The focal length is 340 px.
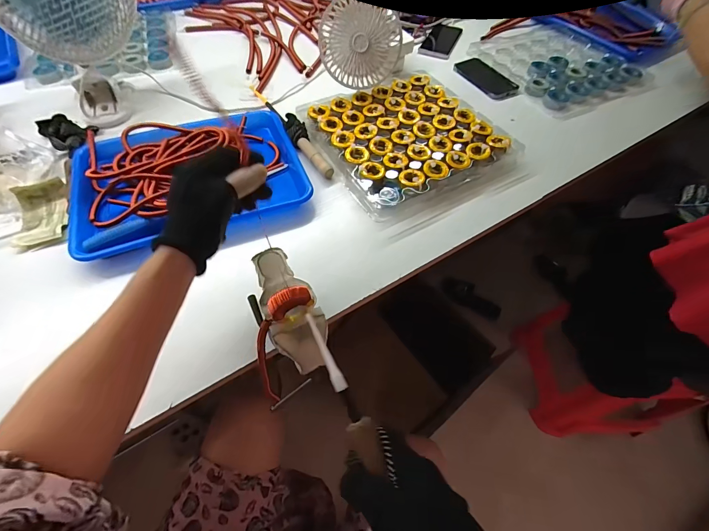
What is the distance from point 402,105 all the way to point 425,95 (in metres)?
0.06

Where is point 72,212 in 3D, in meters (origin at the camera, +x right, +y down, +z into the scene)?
(-0.399, -0.075, 0.481)

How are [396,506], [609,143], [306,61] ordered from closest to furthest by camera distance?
[396,506] < [609,143] < [306,61]

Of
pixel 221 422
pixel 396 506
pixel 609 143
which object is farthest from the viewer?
pixel 609 143

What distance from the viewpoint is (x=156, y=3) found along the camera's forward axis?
35.42 inches

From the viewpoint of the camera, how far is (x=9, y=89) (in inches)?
26.89

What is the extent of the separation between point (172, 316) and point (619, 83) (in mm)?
935

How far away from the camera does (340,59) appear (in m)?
0.61

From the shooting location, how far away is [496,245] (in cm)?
142.0

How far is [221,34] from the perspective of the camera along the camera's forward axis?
0.85m

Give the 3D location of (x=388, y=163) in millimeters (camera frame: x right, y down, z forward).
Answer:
(53, -163, 540)

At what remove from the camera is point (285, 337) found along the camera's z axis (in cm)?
32.2

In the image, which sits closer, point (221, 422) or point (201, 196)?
point (201, 196)

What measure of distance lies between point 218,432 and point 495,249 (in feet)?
4.18

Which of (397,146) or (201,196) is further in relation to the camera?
(397,146)

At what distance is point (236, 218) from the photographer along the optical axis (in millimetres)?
484

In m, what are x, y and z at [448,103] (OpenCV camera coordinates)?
(0.176, -0.304, 0.639)

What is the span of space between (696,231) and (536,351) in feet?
1.80

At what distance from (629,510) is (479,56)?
1.32 metres

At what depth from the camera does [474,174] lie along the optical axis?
21.57 inches

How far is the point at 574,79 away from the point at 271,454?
922 millimetres

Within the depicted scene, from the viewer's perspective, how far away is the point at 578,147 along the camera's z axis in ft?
2.08

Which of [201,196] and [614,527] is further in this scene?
[614,527]
